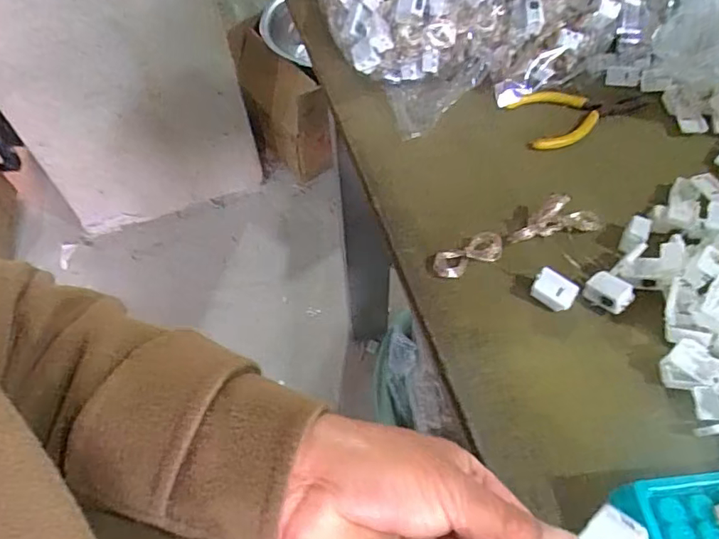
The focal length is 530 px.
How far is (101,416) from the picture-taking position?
23.5cm

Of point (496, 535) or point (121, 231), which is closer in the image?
point (496, 535)

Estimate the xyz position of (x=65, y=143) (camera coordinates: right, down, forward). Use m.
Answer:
(-0.571, -0.244, 1.025)

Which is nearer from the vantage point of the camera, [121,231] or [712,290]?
[712,290]

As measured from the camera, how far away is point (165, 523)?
23.8 centimetres

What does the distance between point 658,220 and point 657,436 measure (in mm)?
156

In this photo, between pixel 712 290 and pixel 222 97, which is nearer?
pixel 712 290

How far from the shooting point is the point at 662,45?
44.8cm

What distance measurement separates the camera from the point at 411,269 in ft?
1.21

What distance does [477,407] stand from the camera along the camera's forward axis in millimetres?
321

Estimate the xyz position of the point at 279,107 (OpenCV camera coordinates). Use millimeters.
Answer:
(-179, -363, 1182)

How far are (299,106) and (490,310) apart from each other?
35.65 inches

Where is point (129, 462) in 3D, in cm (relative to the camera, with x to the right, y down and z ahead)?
(-10.2, 8.6, 23.5)

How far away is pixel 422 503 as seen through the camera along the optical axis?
0.21 m

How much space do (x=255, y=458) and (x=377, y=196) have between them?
238 mm

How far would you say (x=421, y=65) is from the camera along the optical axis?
44.0 cm

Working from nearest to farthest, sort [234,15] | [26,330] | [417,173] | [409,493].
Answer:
1. [409,493]
2. [26,330]
3. [417,173]
4. [234,15]

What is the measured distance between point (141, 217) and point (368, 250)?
0.68 metres

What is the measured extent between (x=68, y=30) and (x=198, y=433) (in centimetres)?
86.6

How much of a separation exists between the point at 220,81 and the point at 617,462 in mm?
991

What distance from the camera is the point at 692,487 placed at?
10.27 inches

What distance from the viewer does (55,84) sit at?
0.93 m

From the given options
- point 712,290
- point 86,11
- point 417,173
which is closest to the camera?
point 712,290
